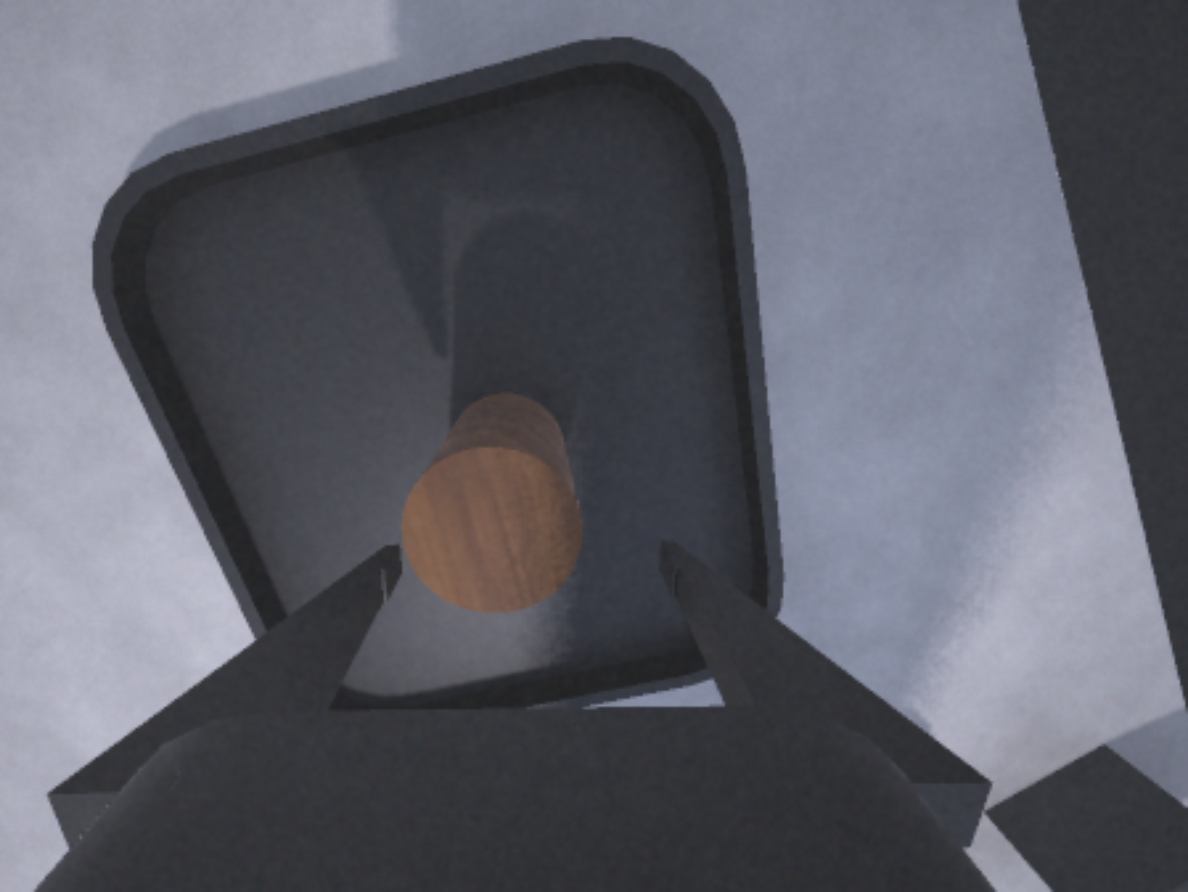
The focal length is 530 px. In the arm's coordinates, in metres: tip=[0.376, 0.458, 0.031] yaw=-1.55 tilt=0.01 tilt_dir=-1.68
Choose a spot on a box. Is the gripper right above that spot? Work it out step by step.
Box: at (1123, 861)
Going straight down, the gripper lands at: (531, 475)
Gap right in the image ≈ 0.285 m
Gap up in the image ≈ -0.188 m
Image right, in the arm's axes = (cos(yaw), sin(yaw)) = (cos(-1.55), sin(-1.55)) = (0.021, -1.000)
Image up, in the arm's axes = (-sin(yaw), cos(yaw)) = (1.000, 0.021)
Move = gap right * image right + gap up * image up = 0.285 * (0.021, -1.000) + (-0.188) * (1.000, 0.021) = (-0.182, -0.289) m
Target = tip + move = (0.376, 0.458) + (-0.182, -0.289) = (0.194, 0.169) m
Distance to move = sqrt((-0.182)^2 + (-0.289)^2) = 0.342 m
Lined up (within 0.02 m)? 0.342 >= 0.02, so no
